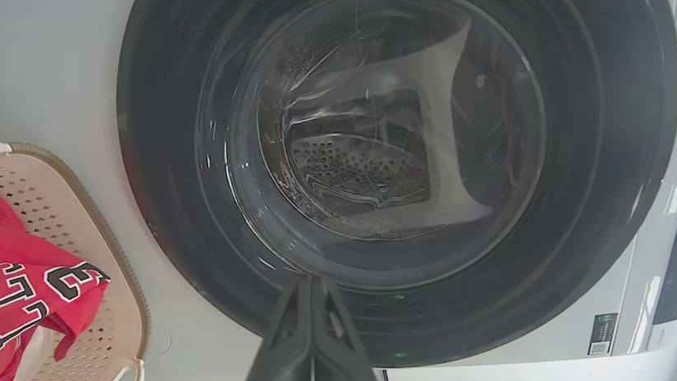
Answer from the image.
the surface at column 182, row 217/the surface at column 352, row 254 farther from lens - the surface at column 352, row 254
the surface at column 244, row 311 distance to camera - 0.426 m
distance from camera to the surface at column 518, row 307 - 0.402 m
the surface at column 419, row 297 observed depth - 0.429 m
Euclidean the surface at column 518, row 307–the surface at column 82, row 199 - 0.456 m
